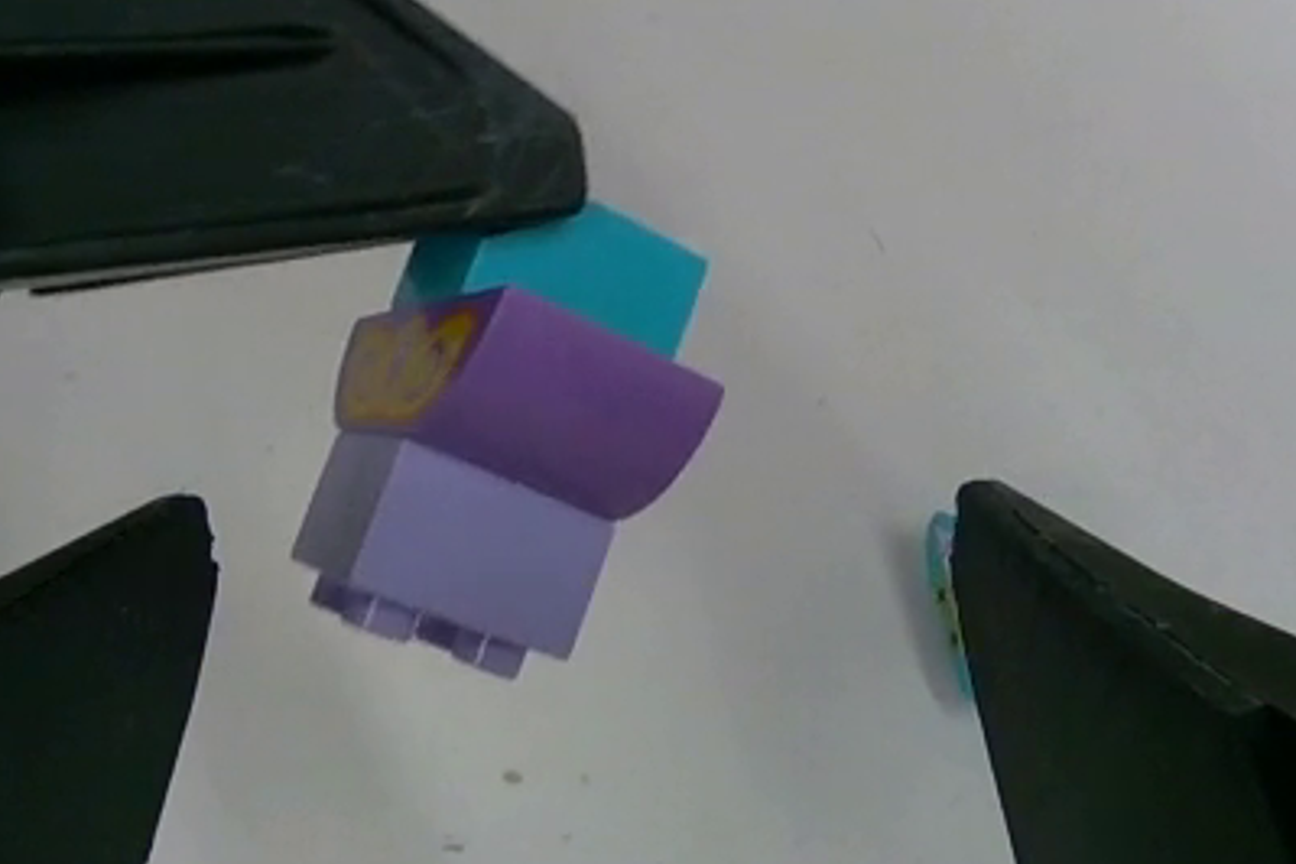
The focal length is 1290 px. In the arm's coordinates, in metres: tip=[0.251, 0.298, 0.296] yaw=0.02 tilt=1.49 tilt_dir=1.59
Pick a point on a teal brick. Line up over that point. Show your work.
Teal brick: pixel (596, 261)
Spot straight below the gripper: (578, 581)
Offset right in the picture: about 0.001 m
Offset up in the picture: about 0.037 m
Picture right, in the arm's axes = (cos(yaw), sin(yaw)) = (cos(0.02), sin(0.02)) = (1.000, 0.020)
Picture up, in the arm's axes = (-sin(yaw), cos(yaw)) = (-0.020, 1.000)
Move = offset right * picture right + offset up * picture up = 0.001 * (1.000, 0.020) + 0.037 * (-0.020, 1.000) = (0.000, 0.037) m
New position = tip + move = (0.251, 0.298) + (0.000, 0.037) = (0.251, 0.335) m
Distance to move = sqrt(0.000^2 + 0.037^2) = 0.037 m
Lined up before moving (within 0.02 m)? 0.037 >= 0.02, so no
